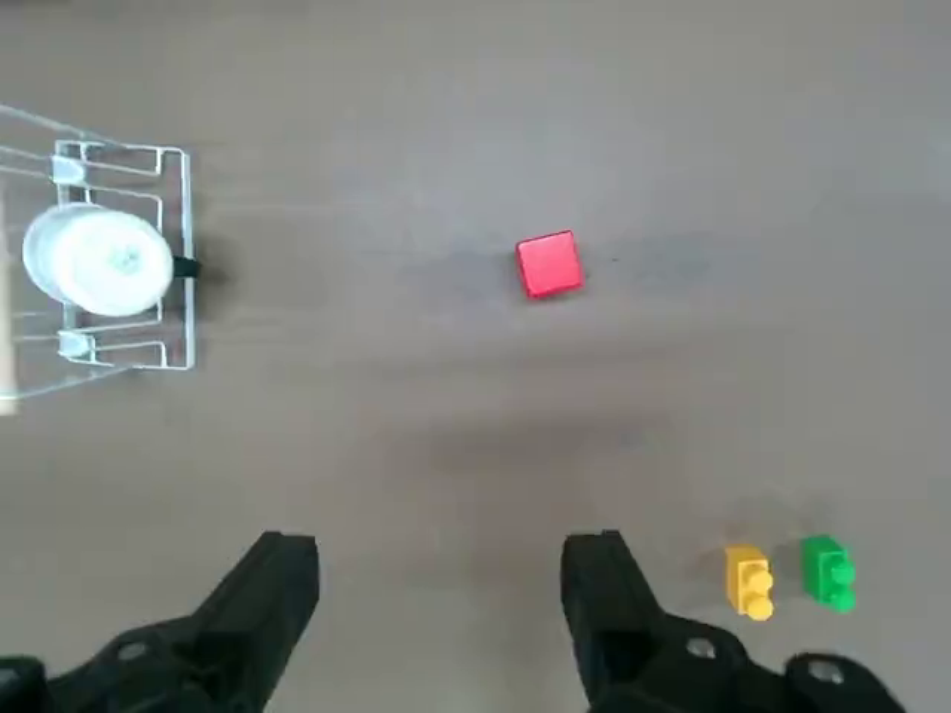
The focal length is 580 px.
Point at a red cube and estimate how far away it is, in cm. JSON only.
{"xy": [550, 263], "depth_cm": 49.0}
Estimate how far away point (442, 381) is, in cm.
61.8
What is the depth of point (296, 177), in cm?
58.6
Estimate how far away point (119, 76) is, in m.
0.574
